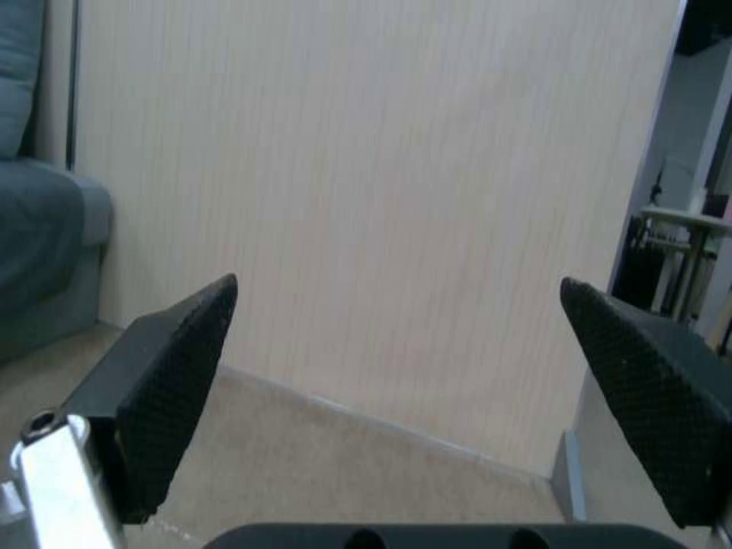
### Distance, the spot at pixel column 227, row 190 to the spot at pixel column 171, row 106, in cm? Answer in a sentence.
Measured in 3D, the distance from the spot at pixel column 227, row 190 to the spot at pixel column 171, row 106 is 20.7 centimeters.

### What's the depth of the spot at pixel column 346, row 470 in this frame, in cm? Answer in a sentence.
The spot at pixel column 346, row 470 lies at roughly 79.4 centimeters from the camera.

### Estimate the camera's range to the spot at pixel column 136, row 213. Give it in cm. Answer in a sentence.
The depth of the spot at pixel column 136, row 213 is 97.3 centimeters.

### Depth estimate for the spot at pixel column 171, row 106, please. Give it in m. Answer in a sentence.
Along the camera's viewing axis, the spot at pixel column 171, row 106 is 0.917 meters out.

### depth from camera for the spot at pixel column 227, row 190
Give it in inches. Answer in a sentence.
The camera is separated from the spot at pixel column 227, row 190 by 36.7 inches.

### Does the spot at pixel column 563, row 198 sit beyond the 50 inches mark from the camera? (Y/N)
N

